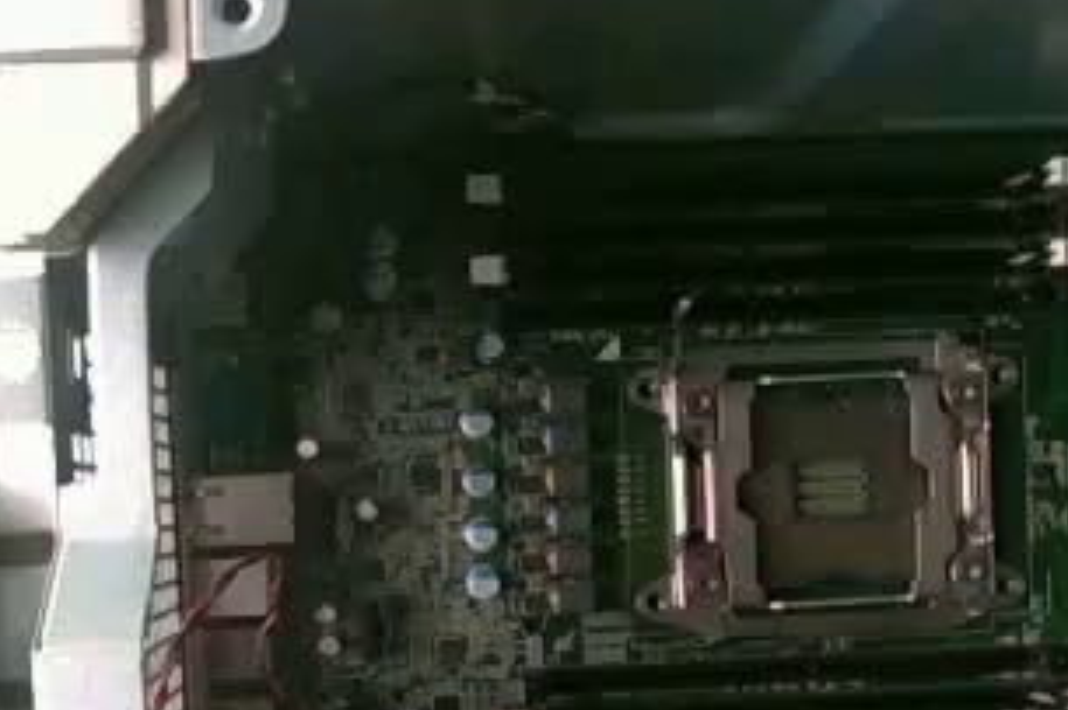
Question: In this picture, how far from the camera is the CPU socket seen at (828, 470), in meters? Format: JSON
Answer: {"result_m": 0.360}

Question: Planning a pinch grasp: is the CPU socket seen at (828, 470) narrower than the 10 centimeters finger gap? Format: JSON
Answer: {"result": true}

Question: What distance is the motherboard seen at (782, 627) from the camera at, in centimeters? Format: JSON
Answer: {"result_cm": 36.0}

